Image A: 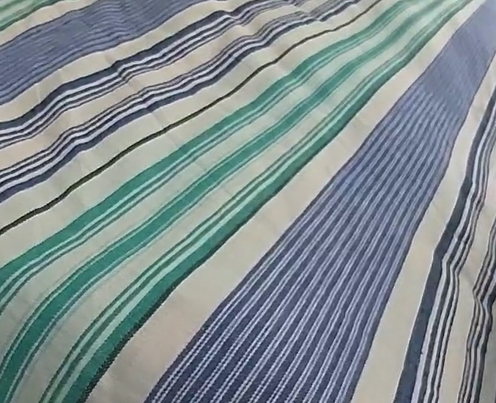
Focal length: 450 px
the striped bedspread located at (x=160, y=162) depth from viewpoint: 7 inches.
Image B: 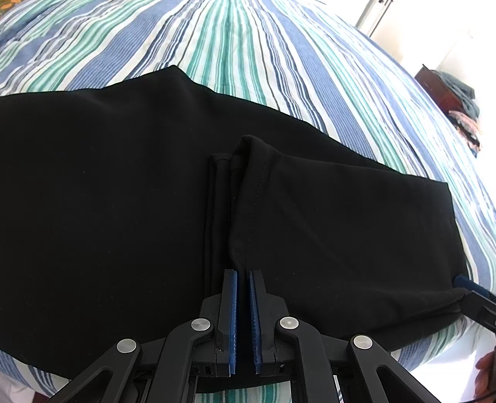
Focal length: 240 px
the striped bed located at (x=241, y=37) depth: 14 inches.
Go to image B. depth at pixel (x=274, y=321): 3 inches.
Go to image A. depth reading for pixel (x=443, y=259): 8 inches.
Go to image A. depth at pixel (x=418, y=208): 9 inches.
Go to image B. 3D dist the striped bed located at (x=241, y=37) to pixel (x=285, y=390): 18 inches.
